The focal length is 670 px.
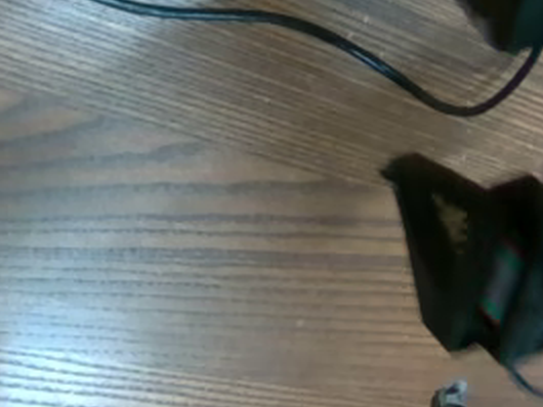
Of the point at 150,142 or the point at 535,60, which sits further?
the point at 535,60

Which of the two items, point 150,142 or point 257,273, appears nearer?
point 150,142

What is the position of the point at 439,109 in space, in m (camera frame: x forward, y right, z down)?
(0.358, 0.087, -0.049)

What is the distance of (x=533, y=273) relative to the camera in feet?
0.616

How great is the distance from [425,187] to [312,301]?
122 mm

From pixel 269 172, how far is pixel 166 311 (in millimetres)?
88

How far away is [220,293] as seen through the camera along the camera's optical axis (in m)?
0.345

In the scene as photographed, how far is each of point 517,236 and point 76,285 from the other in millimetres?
207

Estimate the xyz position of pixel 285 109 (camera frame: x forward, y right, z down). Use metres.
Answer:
(0.326, 0.006, -0.046)

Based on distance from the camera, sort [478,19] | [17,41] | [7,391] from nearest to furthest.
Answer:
[478,19], [17,41], [7,391]

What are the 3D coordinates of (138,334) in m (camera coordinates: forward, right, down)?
(0.335, -0.068, 0.067)

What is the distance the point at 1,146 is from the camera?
282 mm

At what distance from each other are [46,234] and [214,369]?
0.119 m

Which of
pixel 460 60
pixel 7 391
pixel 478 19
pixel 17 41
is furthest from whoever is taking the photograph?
pixel 460 60

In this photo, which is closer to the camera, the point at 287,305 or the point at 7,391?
the point at 7,391

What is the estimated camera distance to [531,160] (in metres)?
0.392

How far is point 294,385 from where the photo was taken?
38.1 centimetres

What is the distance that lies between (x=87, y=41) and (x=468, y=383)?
1.017 ft

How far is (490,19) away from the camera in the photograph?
0.178 m

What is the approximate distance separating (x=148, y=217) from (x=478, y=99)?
186mm

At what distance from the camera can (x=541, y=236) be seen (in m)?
0.180

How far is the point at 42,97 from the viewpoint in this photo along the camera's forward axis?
0.925 feet

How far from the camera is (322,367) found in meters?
0.384
